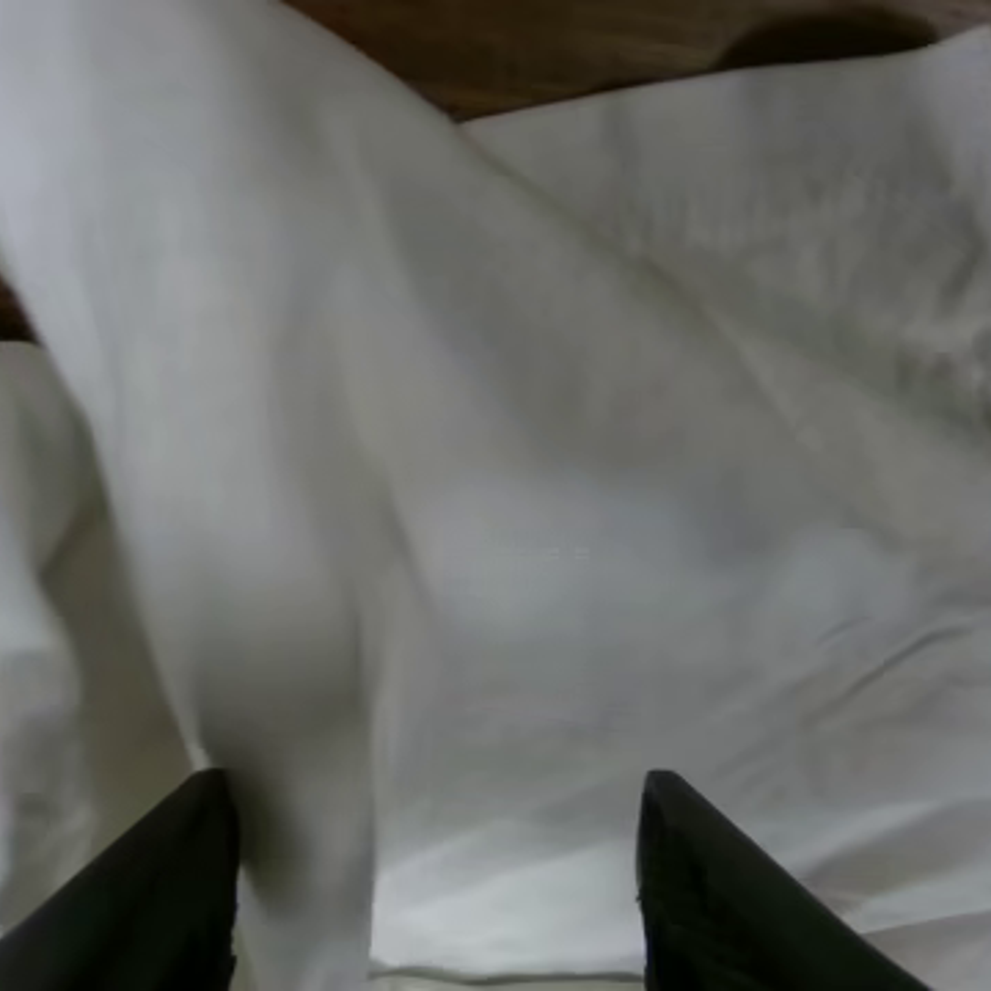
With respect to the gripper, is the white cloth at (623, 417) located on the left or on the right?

right

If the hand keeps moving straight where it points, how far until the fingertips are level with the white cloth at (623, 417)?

4.9 centimeters

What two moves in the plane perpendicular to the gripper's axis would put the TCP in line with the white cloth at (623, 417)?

right: 2.6 centimeters, then up: 2.6 centimeters

